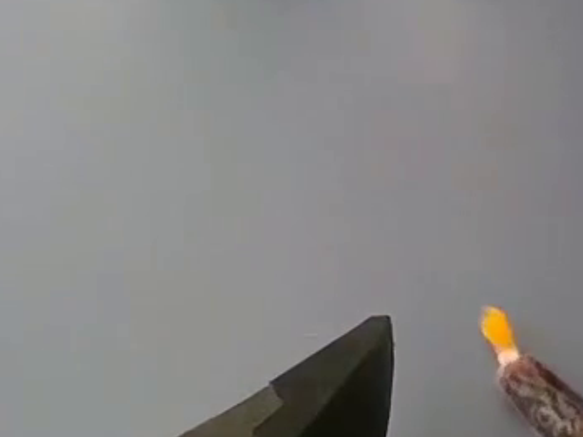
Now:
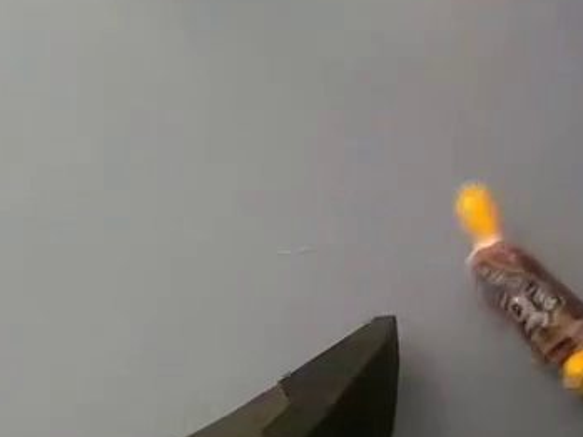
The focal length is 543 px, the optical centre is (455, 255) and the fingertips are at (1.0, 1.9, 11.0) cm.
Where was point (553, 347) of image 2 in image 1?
out of view
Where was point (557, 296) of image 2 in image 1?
[575, 405]
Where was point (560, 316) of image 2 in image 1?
[580, 423]
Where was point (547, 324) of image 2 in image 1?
[571, 431]
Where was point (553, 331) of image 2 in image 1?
[576, 436]
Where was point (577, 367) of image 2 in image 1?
out of view
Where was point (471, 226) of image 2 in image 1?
[495, 338]
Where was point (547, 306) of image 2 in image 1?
[569, 415]
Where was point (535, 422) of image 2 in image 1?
out of view
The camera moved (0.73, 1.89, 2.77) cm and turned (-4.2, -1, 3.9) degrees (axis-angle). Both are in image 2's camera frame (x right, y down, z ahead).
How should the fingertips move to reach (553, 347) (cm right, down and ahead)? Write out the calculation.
In image 1: out of view, so can't triangulate
Estimated depth ≈ 10.3 cm
Right of the camera = (x - centre x) × depth / focal length = (553 - 455) × 10.3 / 543 = 1.9 cm
Down from the camera = (y - centre y) × depth / focal length = (347 - 255) × 10.3 / 543 = 1.7 cm
From the fingertips = (right, down, depth) - fingertips = (1.9, 1.7, 10.3) - (1.0, 1.9, 11.0) = (0.9, -0.2, -0.7) cm
If I closed now, would that point be between the fingertips? yes
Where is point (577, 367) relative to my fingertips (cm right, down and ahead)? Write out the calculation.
In image 1: out of view, so can't triangulate
Estimated depth ≈ 10.1 cm
Right of the camera = (x - centre x) × depth / focal length = (577 - 455) × 10.1 / 543 = 2.3 cm
Down from the camera = (y - centre y) × depth / focal length = (367 - 255) × 10.1 / 543 = 2.1 cm
From the fingertips = (right, down, depth) - fingertips = (2.3, 2.1, 10.1) - (1.0, 1.9, 11.0) = (1.3, 0.2, -0.9) cm
If I closed now, would that point be between the fingertips? yes
